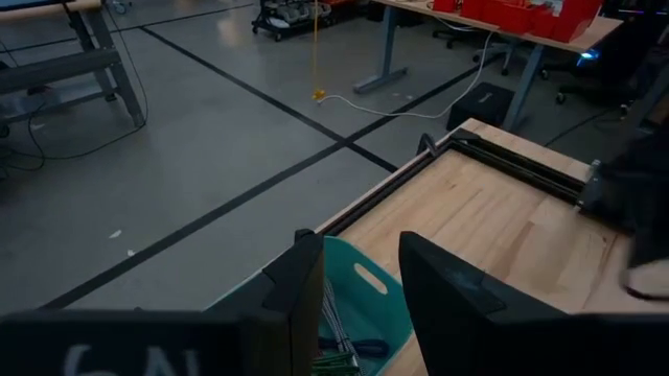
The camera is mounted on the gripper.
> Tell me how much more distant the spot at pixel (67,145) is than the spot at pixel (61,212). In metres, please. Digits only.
0.44
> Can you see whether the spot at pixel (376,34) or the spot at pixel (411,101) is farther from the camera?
spot at pixel (376,34)
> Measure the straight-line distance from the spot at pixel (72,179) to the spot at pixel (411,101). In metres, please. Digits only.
2.48
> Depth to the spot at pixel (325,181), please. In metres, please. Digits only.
2.05
